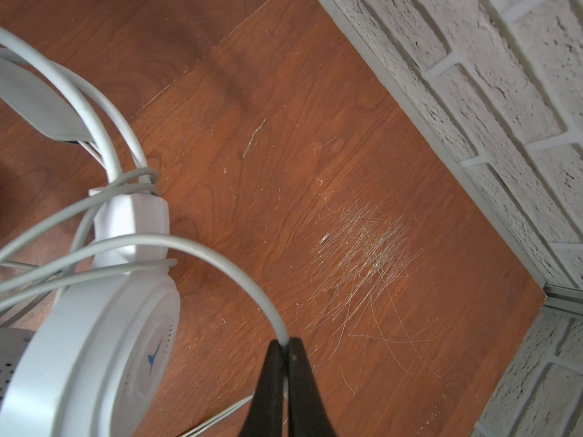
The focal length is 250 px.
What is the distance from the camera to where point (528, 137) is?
30.6 centimetres

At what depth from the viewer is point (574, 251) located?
1.218ft

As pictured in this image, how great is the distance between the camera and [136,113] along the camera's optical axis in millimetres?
256

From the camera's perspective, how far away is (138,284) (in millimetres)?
116

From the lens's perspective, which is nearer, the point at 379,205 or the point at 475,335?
the point at 379,205

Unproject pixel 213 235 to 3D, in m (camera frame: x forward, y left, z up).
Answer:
(0.276, 0.089, -0.018)

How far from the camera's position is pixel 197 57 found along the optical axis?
0.896 feet

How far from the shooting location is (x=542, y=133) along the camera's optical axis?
0.294m

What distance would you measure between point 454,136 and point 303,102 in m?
0.234

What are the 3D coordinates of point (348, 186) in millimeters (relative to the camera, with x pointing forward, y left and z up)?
(322, -73, 39)

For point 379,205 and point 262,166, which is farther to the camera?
point 379,205

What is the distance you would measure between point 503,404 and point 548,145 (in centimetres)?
37.7

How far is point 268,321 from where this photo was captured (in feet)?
0.956

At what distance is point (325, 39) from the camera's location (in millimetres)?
315

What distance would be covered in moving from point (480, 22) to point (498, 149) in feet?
0.511

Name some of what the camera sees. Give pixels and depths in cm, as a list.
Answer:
- brick back wall (517,114): 29.6 cm

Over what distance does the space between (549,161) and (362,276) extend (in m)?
0.264

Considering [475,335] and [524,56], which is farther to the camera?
[475,335]
